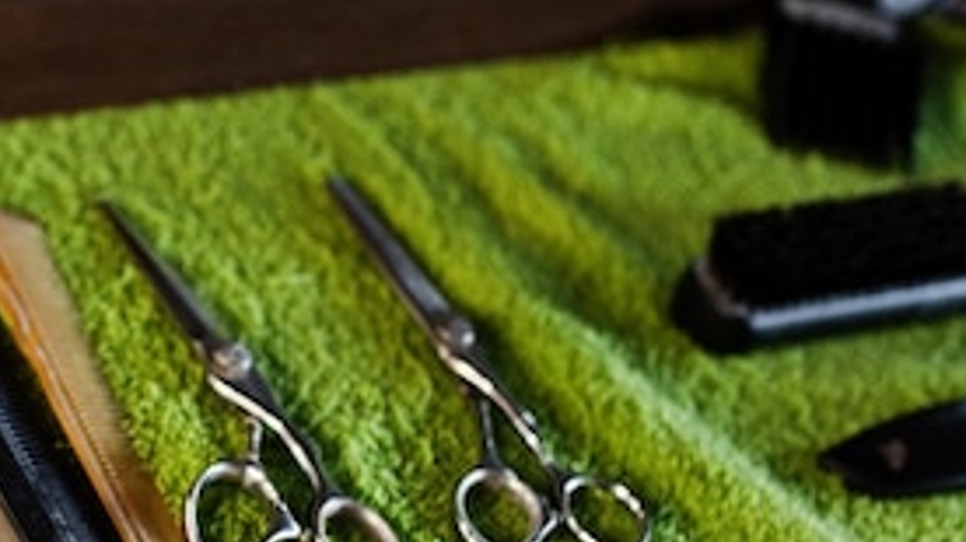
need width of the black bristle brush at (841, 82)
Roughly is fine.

Around 2 inches, I'd say.

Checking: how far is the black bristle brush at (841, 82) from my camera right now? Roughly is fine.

It's 37 inches away.

